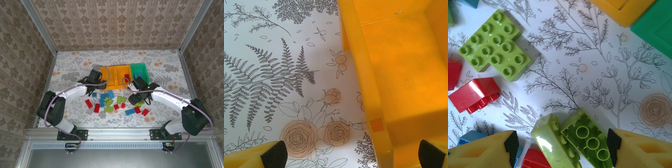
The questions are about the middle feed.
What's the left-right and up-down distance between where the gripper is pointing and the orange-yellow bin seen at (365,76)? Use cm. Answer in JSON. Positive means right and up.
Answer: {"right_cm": 0.8, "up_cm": 4.0}
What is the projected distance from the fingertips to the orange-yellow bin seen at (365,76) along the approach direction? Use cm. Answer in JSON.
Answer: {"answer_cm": 1.7}
